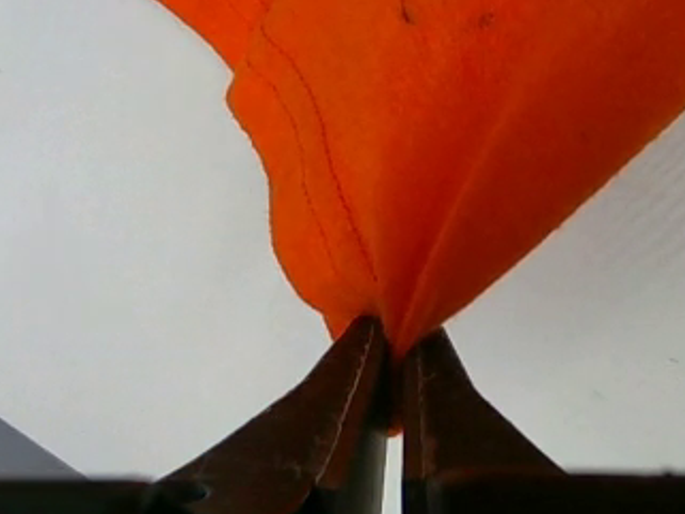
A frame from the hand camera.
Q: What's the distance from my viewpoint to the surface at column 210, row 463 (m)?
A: 0.087 meters.
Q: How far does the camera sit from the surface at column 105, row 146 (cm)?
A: 25.0 centimeters.
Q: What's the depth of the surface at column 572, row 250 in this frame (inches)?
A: 8.2 inches.
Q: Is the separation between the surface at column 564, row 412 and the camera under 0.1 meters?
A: No.
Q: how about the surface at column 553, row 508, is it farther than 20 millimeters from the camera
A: Yes.
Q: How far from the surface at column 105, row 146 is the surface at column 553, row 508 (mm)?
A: 230 millimeters.
